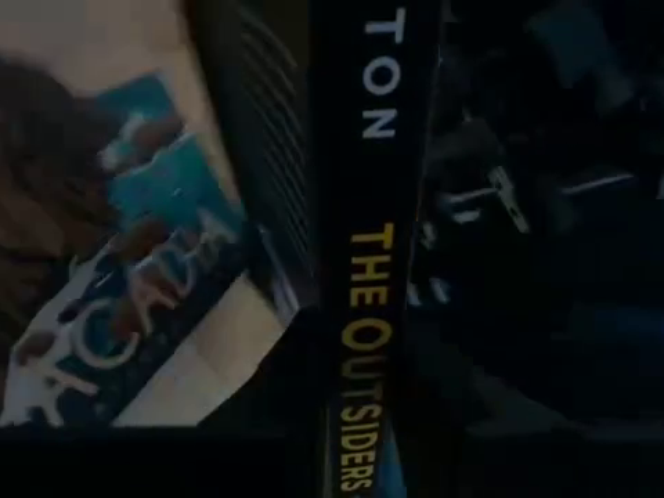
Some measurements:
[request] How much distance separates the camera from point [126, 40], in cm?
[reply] approximately 23.9 cm
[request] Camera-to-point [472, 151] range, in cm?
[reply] approximately 31.2 cm
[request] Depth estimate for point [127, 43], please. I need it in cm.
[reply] approximately 23.9 cm
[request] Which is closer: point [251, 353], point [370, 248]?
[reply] point [370, 248]
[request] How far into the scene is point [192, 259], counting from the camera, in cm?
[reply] approximately 23.3 cm
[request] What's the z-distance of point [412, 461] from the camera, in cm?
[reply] approximately 7.8 cm
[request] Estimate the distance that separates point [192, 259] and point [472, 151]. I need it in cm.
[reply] approximately 20.1 cm
